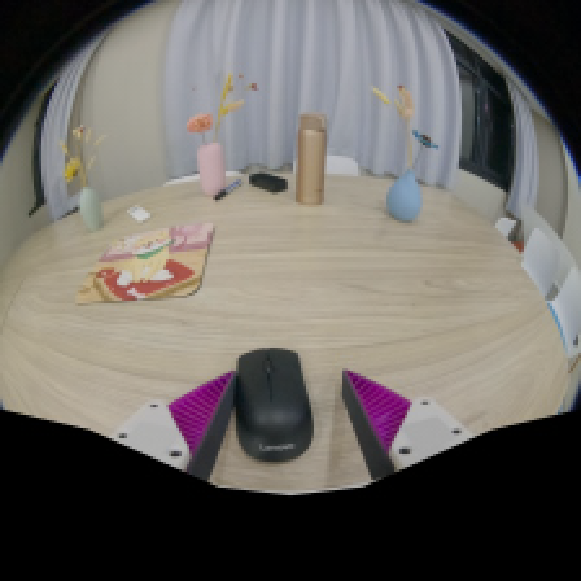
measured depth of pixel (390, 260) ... 14 inches.
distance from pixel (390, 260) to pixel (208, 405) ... 13 inches.
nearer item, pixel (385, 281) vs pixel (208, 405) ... Pixel (208, 405).
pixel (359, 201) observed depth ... 22 inches.
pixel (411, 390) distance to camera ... 7 inches.
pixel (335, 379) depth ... 8 inches.
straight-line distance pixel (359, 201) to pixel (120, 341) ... 23 inches.
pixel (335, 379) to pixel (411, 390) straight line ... 3 inches.
